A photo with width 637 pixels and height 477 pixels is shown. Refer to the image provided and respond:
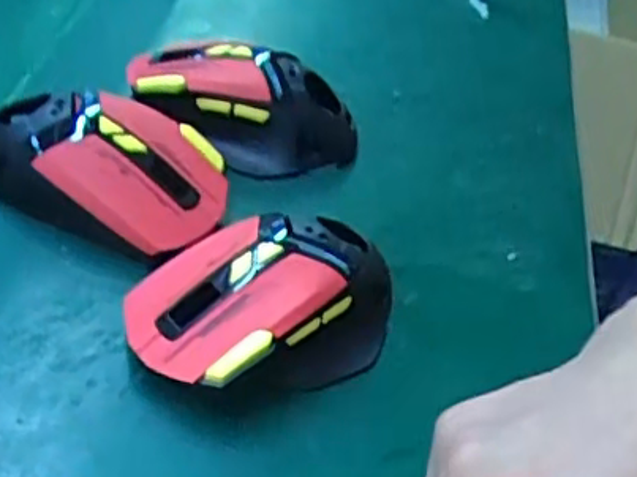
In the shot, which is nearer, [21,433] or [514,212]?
[21,433]

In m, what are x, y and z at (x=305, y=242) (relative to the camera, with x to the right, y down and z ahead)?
(-0.005, 0.002, 0.352)

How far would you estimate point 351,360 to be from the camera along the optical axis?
352mm

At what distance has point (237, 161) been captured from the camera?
0.44 meters

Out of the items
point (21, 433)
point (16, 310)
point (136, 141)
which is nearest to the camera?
point (21, 433)

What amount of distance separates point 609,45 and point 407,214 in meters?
0.42

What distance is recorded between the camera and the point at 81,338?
0.34m

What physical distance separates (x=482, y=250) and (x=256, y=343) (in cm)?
15.0

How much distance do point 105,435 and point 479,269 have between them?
19.1 cm

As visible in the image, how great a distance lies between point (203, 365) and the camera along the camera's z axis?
12.55 inches

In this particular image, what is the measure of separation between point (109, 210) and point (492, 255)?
0.589ft

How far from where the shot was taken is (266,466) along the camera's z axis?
0.32m

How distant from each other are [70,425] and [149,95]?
194 millimetres

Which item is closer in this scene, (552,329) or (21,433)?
(21,433)

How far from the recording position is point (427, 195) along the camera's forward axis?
1.460 ft

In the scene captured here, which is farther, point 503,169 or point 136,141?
point 503,169

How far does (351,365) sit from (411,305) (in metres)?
0.05

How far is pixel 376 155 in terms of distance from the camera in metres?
0.46

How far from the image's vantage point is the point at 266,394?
340 millimetres

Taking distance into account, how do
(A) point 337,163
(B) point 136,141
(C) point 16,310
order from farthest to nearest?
(A) point 337,163 > (B) point 136,141 > (C) point 16,310

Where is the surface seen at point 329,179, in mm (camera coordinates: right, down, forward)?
(6, -30, 441)

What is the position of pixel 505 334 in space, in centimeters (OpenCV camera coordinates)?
(8.1, 4.2, 38.6)

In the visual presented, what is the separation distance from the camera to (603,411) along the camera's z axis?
0.25 meters
